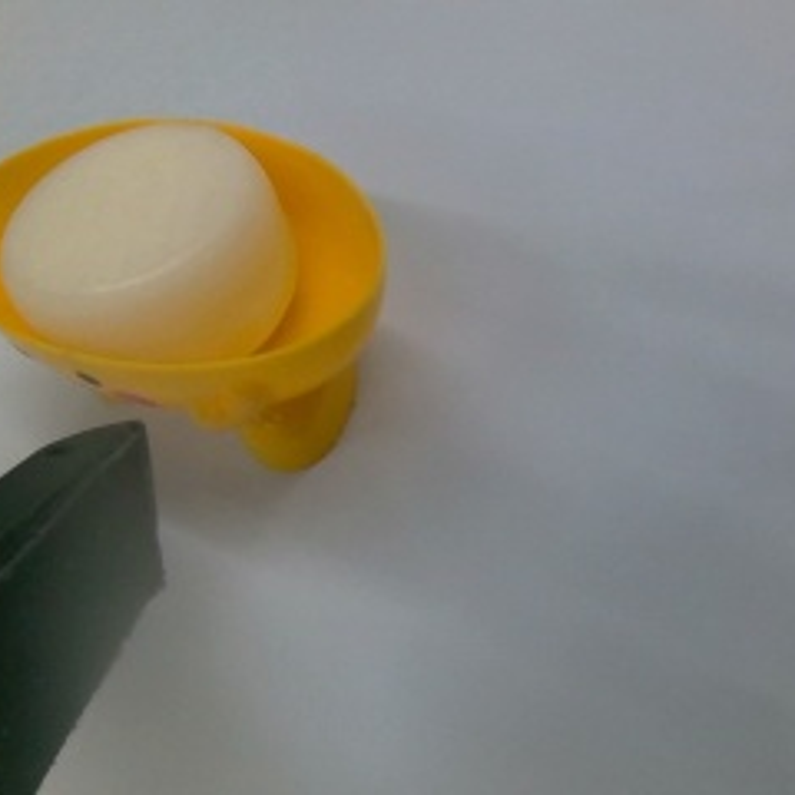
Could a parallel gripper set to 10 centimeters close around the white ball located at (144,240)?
yes
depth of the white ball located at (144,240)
15.9 centimeters
